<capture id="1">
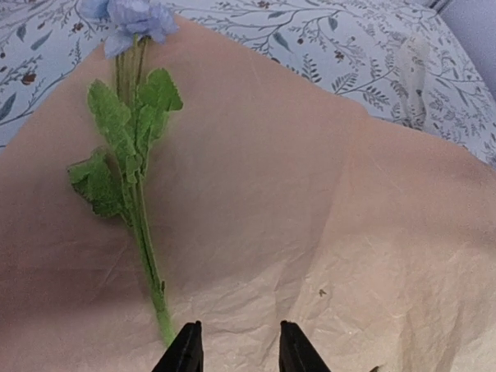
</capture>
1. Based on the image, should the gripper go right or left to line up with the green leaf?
left
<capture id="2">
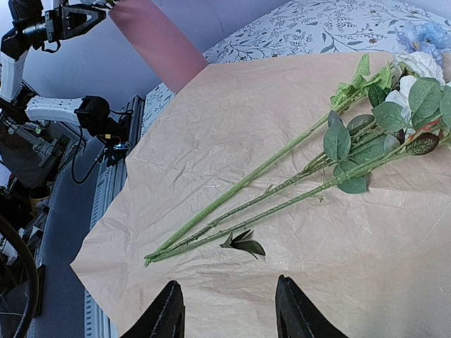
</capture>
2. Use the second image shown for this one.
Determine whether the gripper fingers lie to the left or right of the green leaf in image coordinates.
left
